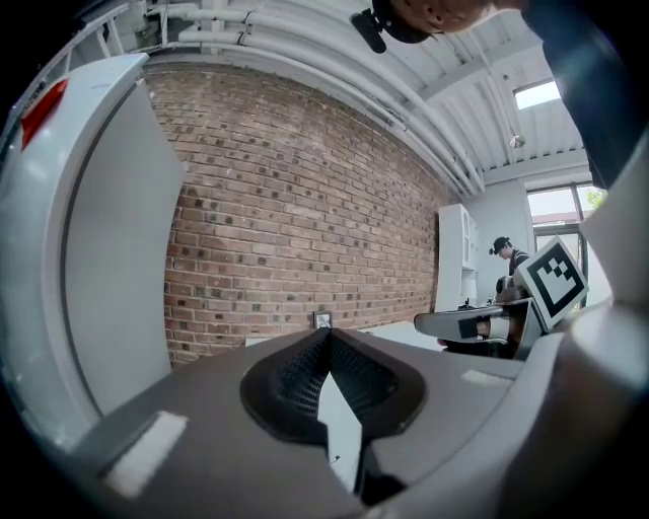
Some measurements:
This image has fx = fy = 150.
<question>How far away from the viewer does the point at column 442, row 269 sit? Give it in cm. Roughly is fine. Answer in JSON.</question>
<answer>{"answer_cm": 132}</answer>
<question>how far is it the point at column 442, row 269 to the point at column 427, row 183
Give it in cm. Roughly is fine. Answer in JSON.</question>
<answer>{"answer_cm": 95}</answer>
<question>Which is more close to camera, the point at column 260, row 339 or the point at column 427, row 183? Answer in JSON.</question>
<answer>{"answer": "point at column 260, row 339"}</answer>
